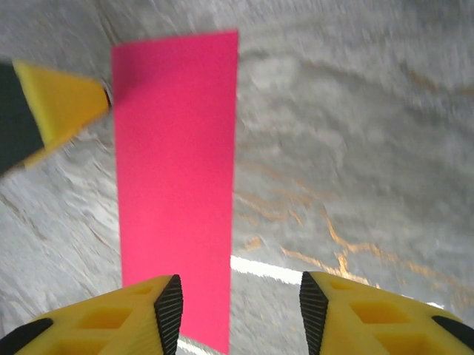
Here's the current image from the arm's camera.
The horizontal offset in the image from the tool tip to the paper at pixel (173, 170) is 4.1 centimeters to the left.
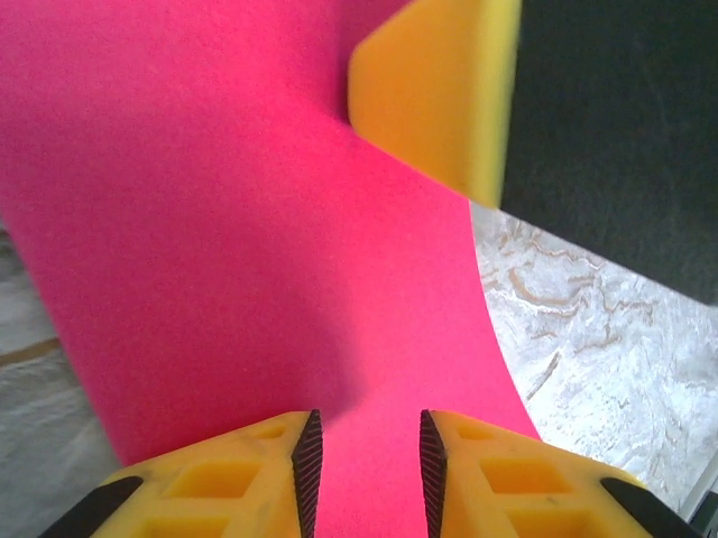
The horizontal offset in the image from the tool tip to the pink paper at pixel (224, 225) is 2.5 centimeters to the left.
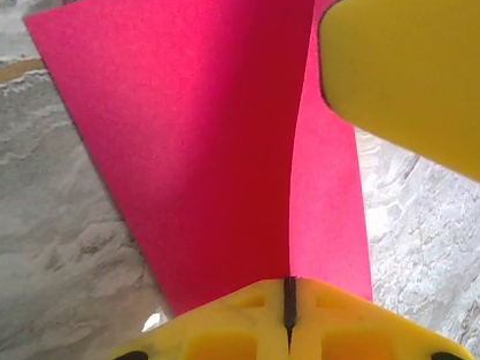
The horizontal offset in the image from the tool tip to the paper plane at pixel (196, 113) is 2.0 centimeters to the left.
